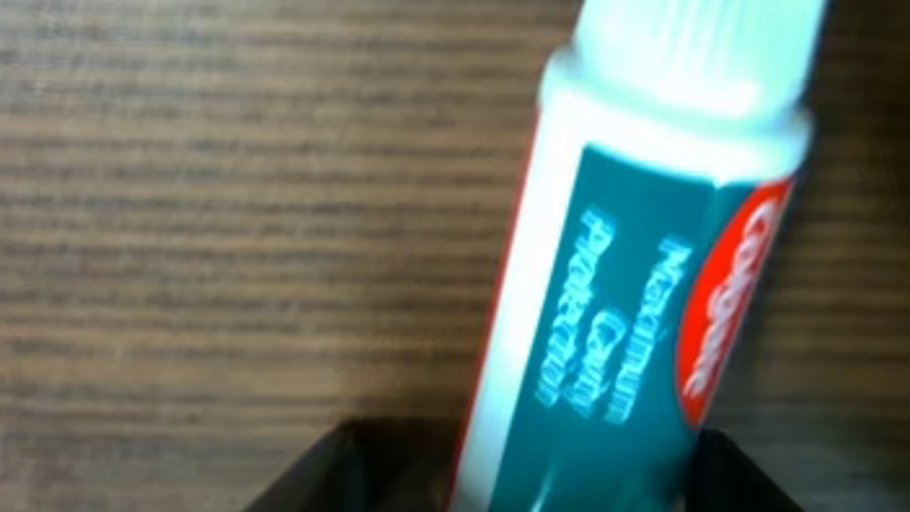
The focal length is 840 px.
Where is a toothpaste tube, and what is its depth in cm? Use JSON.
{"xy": [673, 120], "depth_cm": 5.9}
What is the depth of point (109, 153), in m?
0.084
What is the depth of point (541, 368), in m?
0.067
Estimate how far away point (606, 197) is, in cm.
6.1
